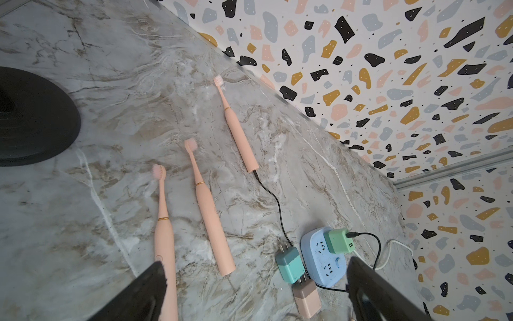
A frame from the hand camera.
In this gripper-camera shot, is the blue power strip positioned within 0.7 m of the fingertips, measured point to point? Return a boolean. True
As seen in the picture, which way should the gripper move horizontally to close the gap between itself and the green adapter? Right.
